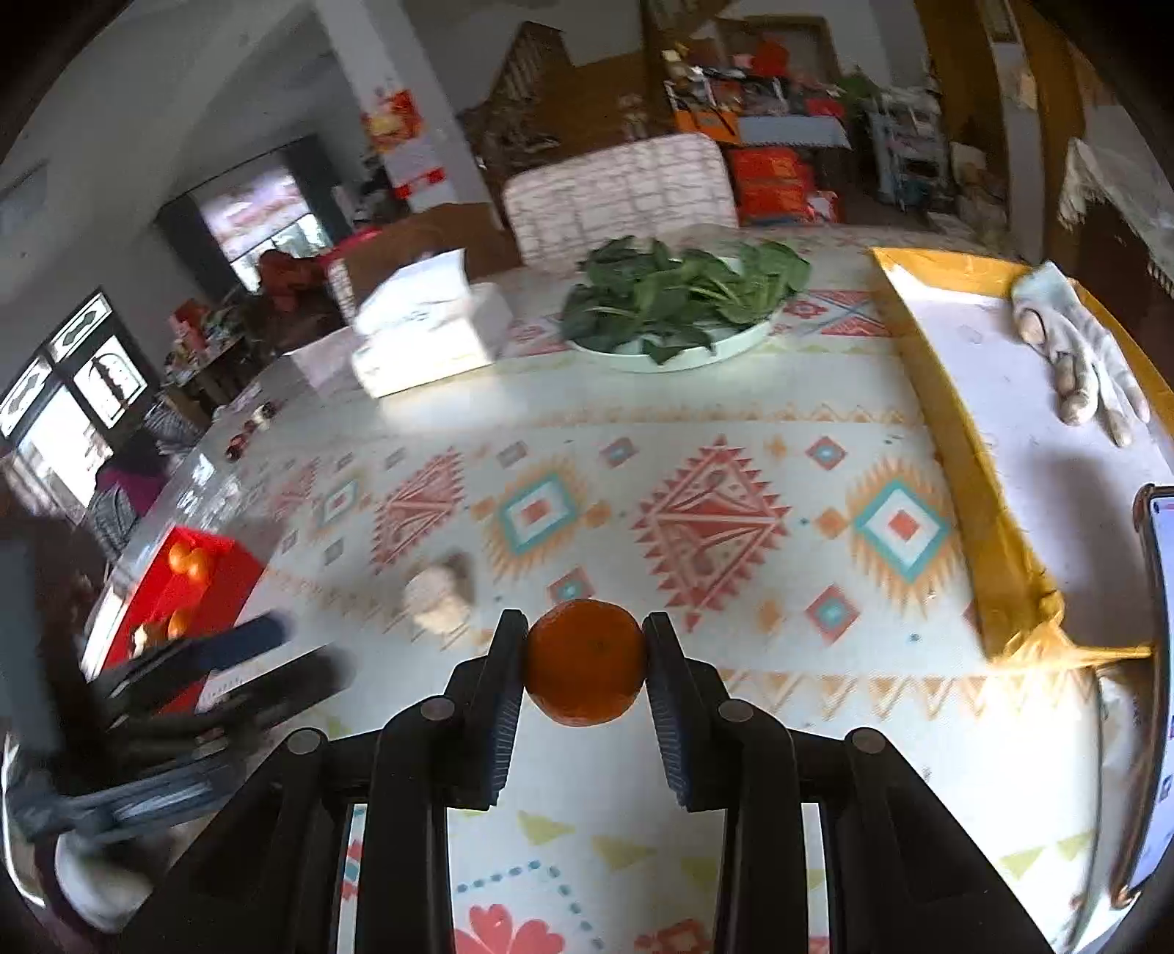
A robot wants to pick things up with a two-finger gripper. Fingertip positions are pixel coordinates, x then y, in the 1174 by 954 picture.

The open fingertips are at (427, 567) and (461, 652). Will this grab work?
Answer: Yes

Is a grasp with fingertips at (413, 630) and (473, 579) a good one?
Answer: Yes

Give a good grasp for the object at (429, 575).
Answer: [[410, 642], [474, 570]]

